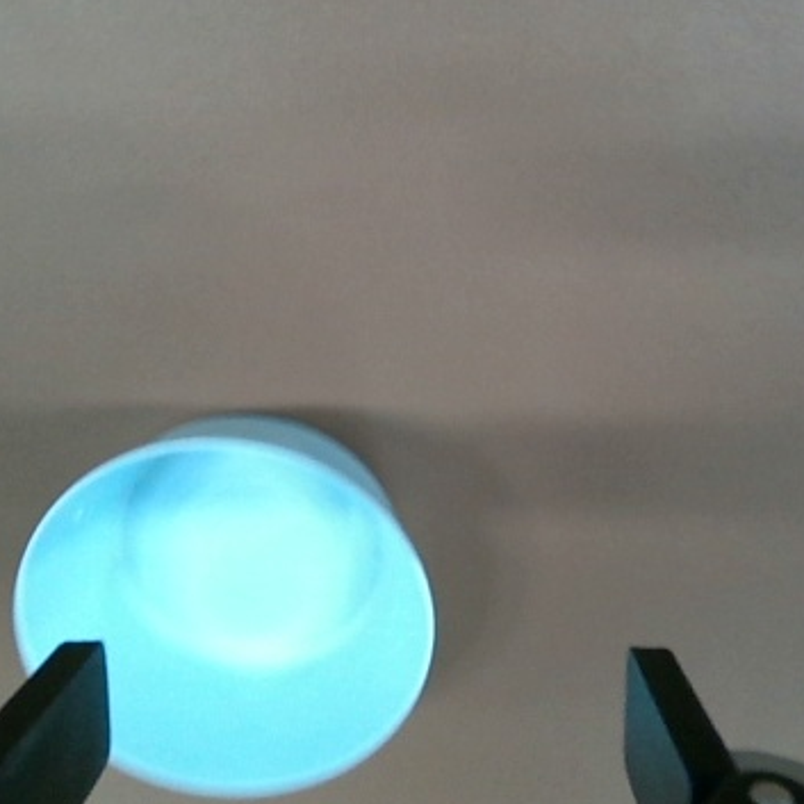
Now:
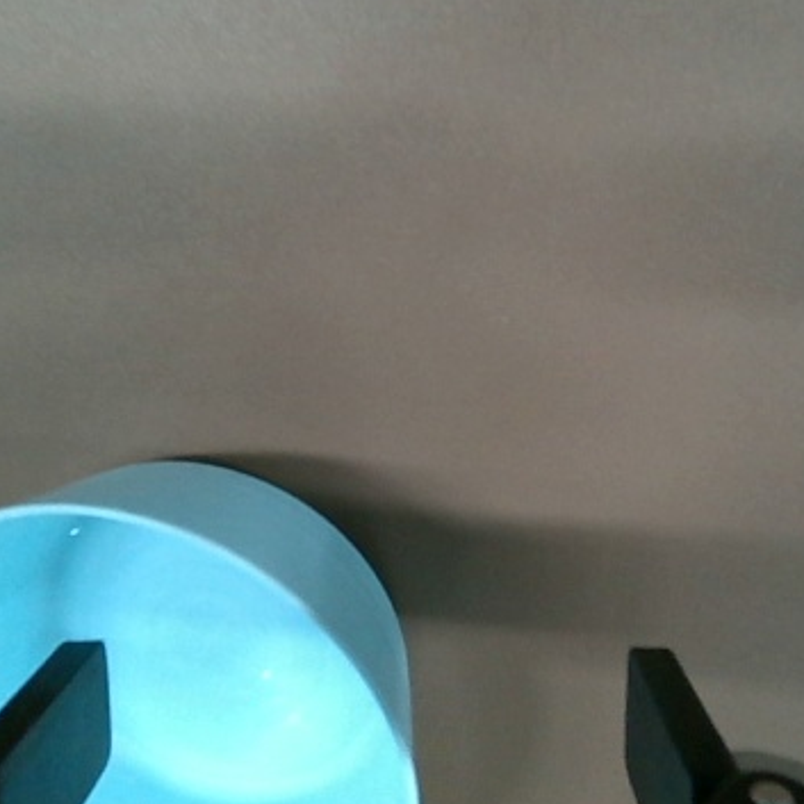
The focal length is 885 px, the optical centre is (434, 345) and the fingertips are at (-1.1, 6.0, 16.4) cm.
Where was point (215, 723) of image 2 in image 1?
[257, 607]
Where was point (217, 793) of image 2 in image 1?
[258, 664]
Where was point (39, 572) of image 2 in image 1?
[120, 500]
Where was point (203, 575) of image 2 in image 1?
[250, 489]
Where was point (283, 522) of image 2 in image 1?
[314, 440]
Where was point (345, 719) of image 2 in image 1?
[356, 590]
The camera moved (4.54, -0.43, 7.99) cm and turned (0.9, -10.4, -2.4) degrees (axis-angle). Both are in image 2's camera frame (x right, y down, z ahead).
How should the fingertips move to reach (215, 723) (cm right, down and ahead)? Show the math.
In image 1: (257, 607)
Lens distortion: small
With the camera's turn undone = (257, 607) rotated by (-0.9, 10.4, 2.4) degrees = (409, 612)
Disparity in x = 409 - 215 = 194 px
Pixels from centre = 409 - 434 = -25 px
Depth = (focal length * move right - pixels from centre * move ahead) / disparity = (885 * 4.54 - (-25) * 7.99) / 194 = (4017.9 - (-199.75)) / 194 = 4217.65 / 194 = 21.7 cm
Right of the camera = (x - centre x) * depth / focal length = (215 - 434) * 21.7 / 885 = -5.4 cm
Down from the camera = (y - centre y) * depth / focal length = (723 - 345) * 21.7 / 885 = 9.3 cm
From the fingertips = (right, down, depth) - fingertips = (-5.4, 9.3, 21.7) - (-1.1, 6.0, 16.4) = (-4.3, 3.3, 5.3) cm
Between the fingers? no
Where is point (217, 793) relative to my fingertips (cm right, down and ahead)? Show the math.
In image 1: (258, 664)
Lens distortion: small
With the camera's turn undone = (258, 664) rotated by (-0.9, 10.4, 2.4) degrees = (407, 669)
Disparity in x = 407 - 217 = 190 px
Pixels from centre = 407 - 434 = -27 px
Depth = (focal length * move right - pixels from centre * move ahead) / disparity = (885 * 4.54 - (-27) * 7.99) / 190 = (4017.9 - (-215.73)) / 190 = 4233.63 / 190 = 22.3 cm
Right of the camera = (x - centre x) * depth / focal length = (217 - 434) * 22.3 / 885 = -5.5 cm
Down from the camera = (y - centre y) * depth / focal length = (793 - 345) * 22.3 / 885 = 11.3 cm
From the fingertips = (right, down, depth) - fingertips = (-5.5, 11.3, 22.3) - (-1.1, 6.0, 16.4) = (-4.4, 5.3, 5.9) cm
Between the fingers? no
